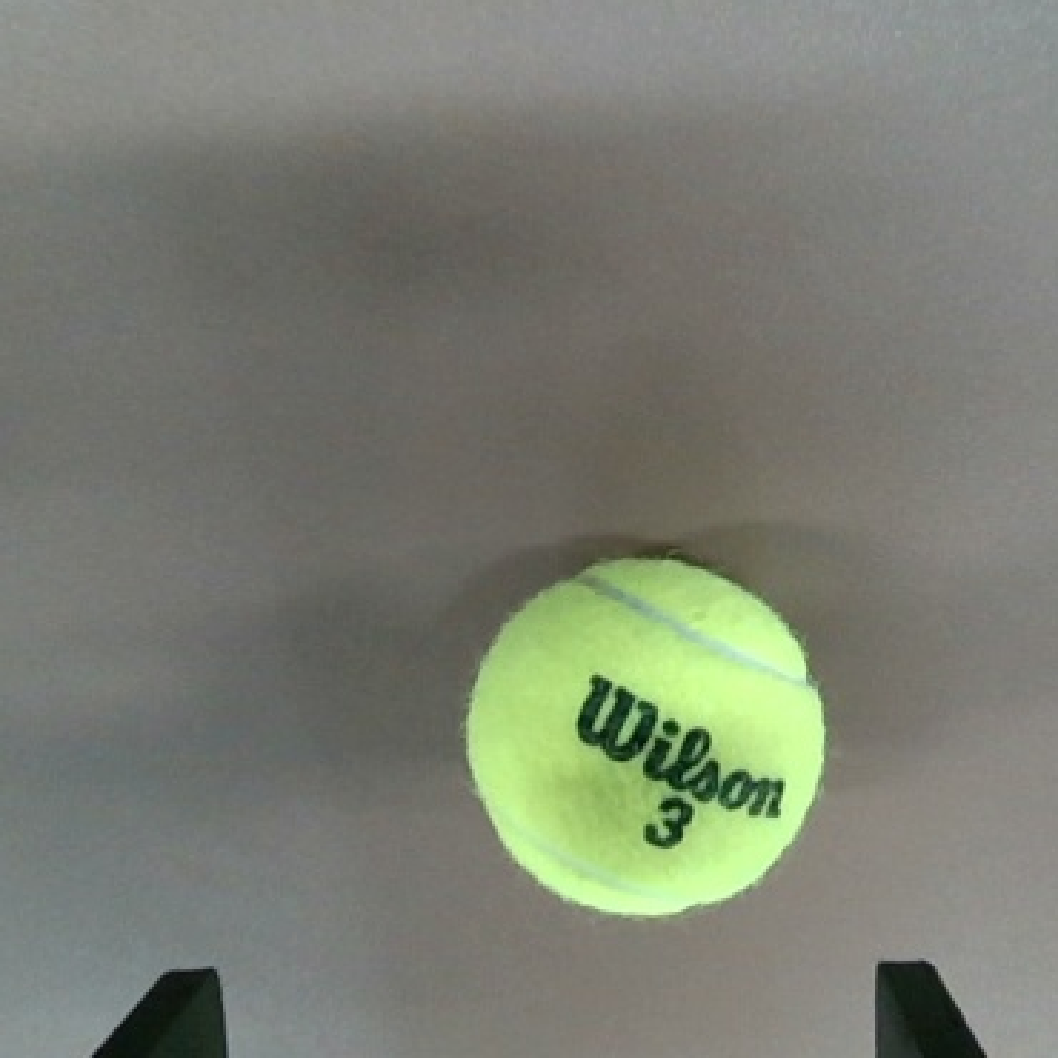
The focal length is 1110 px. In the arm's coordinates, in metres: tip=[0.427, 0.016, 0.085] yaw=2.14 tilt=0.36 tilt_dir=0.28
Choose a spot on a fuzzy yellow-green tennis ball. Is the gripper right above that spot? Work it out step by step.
Fuzzy yellow-green tennis ball: at (647, 736)
Spot straight below the gripper: (582, 829)
Offset right in the picture ~ 0.011 m
Offset up in the picture ~ 0.018 m
Picture right, in the arm's axes = (cos(yaw), sin(yaw)) = (cos(2.14), sin(2.14)) = (-0.539, 0.842)
Picture up, in the arm's axes = (-sin(yaw), cos(yaw)) = (-0.842, -0.539)
Move = offset right * picture right + offset up * picture up = 0.011 * (-0.539, 0.842) + 0.018 * (-0.842, -0.539) = (-0.021, 0.000) m
Goal = tip + move = (0.427, 0.016) + (-0.021, 0.000) = (0.406, 0.016) m
Length of the move = sqrt((-0.021)**2 + 0.000**2) = 0.021 m
Lined up (within 0.02 m)? 0.021 >= 0.02, so no
